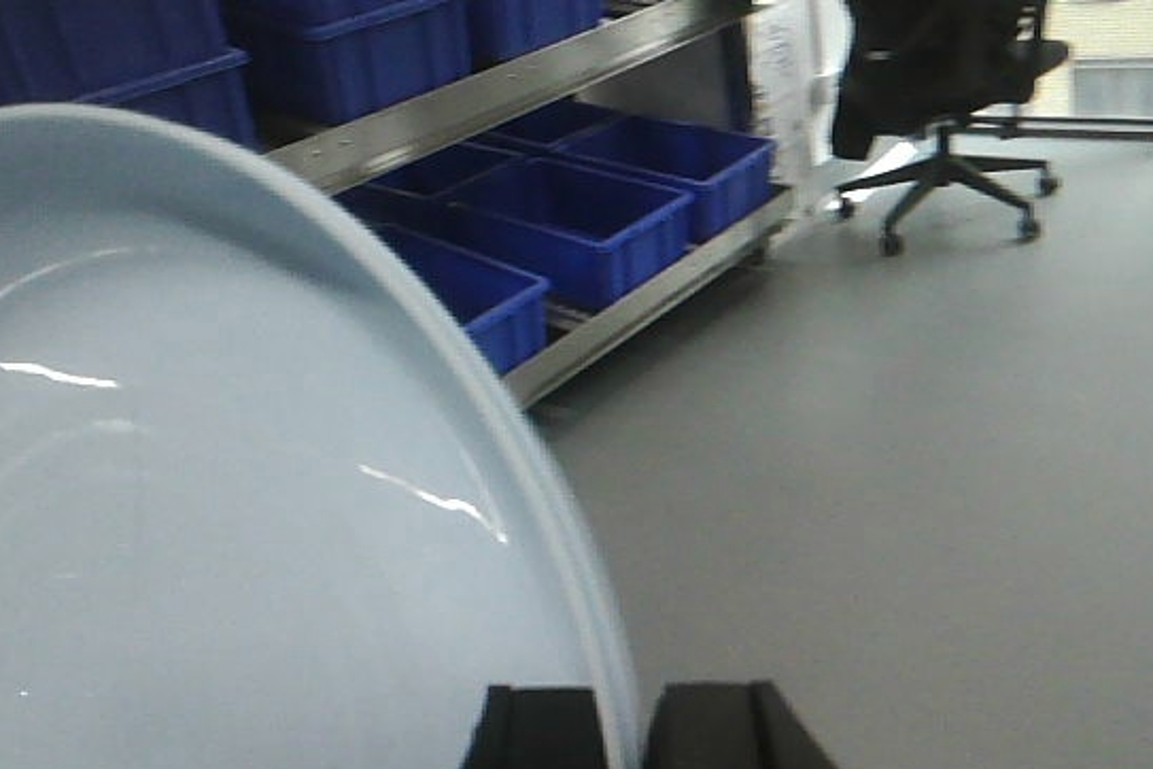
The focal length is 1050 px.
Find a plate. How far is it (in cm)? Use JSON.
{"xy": [260, 525], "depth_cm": 17.8}
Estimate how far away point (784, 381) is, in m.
2.25
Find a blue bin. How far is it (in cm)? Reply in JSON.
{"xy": [618, 245], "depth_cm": 208.8}
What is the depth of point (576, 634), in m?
0.13
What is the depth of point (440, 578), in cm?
16.3
